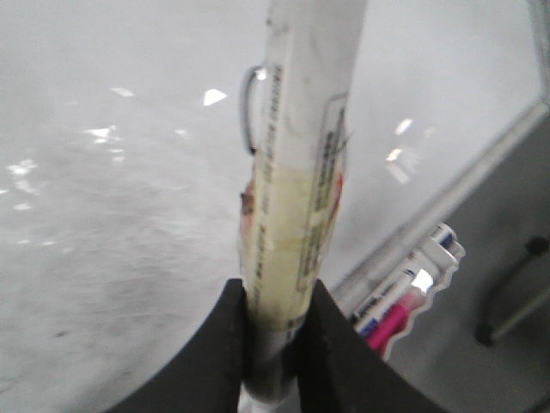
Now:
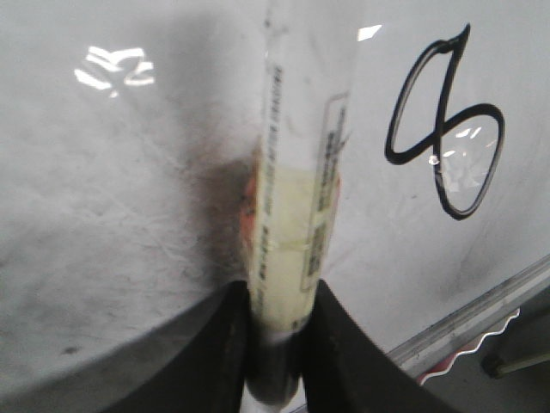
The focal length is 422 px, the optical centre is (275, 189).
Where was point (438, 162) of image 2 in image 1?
hidden
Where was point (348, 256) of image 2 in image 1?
hidden
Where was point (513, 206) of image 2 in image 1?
[376, 168]
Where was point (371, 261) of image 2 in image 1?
hidden
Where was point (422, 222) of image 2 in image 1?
hidden
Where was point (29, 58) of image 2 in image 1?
out of view
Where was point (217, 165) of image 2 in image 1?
[127, 187]
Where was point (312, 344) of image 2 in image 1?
on the gripper
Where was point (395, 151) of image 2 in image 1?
hidden
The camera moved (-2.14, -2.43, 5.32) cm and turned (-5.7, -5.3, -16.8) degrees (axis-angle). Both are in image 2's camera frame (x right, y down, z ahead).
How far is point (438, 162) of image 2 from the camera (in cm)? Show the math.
Match in image 1: hidden, so can't triangulate
Depth by eye ≈ 16.2 cm
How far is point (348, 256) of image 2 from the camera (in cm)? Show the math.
Match in image 1: hidden, so can't triangulate
Depth by eye ≈ 15.0 cm
